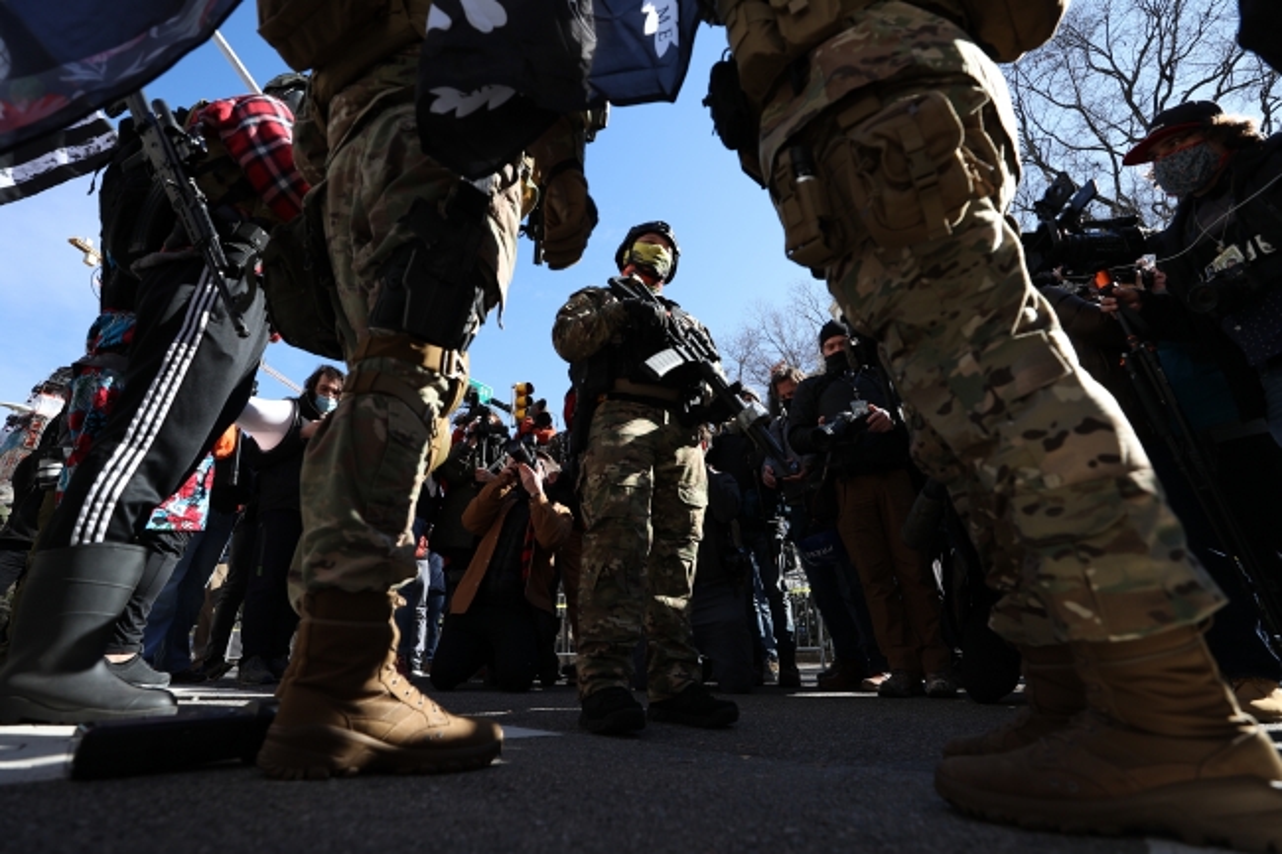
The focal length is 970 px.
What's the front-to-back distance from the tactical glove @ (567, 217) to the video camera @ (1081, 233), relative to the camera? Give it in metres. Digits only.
0.99
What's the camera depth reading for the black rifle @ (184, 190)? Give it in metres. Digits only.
1.88
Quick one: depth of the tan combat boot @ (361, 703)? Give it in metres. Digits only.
1.17
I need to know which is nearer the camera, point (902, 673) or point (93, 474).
point (93, 474)
